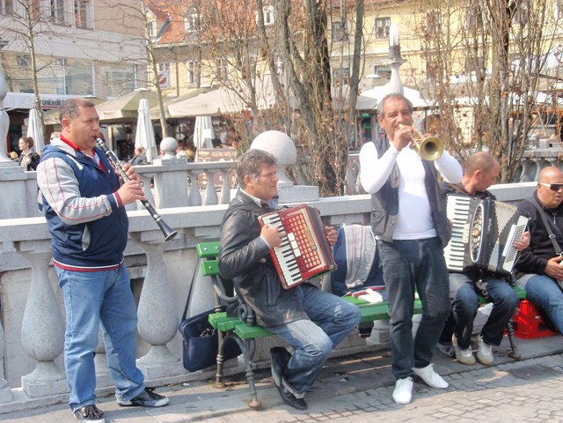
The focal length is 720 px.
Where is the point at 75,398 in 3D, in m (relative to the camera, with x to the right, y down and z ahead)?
(-1.19, 1.08, 4.18)

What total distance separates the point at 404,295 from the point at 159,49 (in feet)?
105

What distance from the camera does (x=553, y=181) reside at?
5.91m

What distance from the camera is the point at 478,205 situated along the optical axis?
535 cm

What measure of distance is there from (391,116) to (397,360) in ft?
5.27

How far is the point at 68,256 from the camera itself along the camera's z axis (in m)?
4.12

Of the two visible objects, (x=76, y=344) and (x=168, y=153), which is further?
(x=168, y=153)

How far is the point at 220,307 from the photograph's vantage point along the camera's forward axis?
5.02m

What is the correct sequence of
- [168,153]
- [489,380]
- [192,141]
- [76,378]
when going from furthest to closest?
[192,141], [168,153], [489,380], [76,378]

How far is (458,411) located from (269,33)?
5.82 m

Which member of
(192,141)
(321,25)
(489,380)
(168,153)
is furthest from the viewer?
(192,141)

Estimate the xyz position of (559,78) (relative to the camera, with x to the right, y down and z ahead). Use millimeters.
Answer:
(3515, -1677, 9180)

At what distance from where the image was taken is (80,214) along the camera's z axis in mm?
3947

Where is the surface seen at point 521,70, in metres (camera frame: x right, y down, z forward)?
(2.88, -1.69, 8.70)

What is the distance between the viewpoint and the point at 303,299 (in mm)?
4809

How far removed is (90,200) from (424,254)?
216 centimetres

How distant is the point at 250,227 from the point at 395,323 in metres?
1.18

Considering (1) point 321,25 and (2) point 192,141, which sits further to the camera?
(2) point 192,141

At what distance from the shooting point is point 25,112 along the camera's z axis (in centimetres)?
3059

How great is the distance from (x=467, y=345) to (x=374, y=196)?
4.99 feet

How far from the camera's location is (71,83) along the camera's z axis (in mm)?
36656

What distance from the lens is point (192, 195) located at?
41.5 feet
